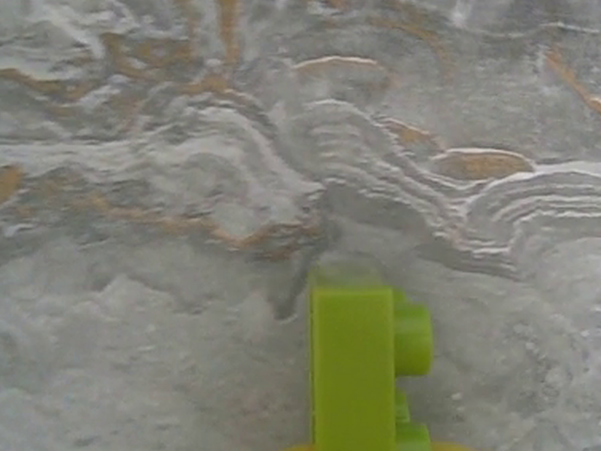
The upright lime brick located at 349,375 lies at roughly 72 mm from the camera.
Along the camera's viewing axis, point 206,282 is 108 mm out.
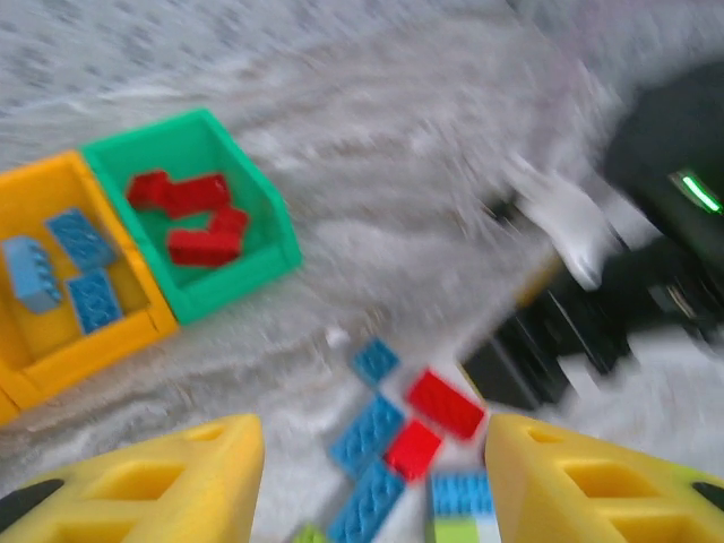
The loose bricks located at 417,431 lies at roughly 347 mm from the camera.
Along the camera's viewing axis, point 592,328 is 231 mm out.
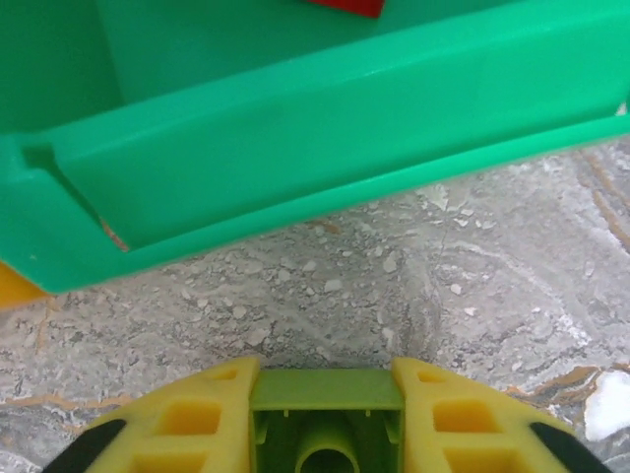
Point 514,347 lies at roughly 100 mm from the camera.
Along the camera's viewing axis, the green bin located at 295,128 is 54 mm out.
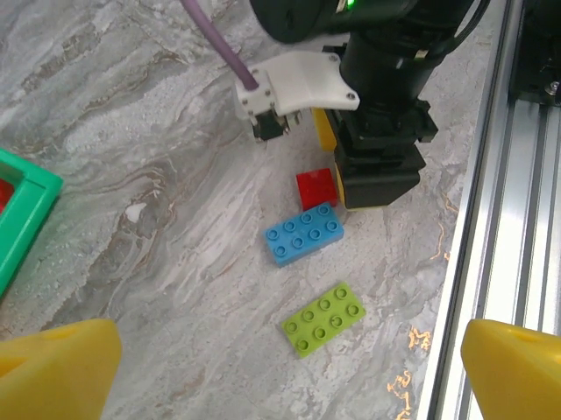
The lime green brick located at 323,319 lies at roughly 276 mm from the camera.
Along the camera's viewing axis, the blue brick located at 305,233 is 295 mm out.
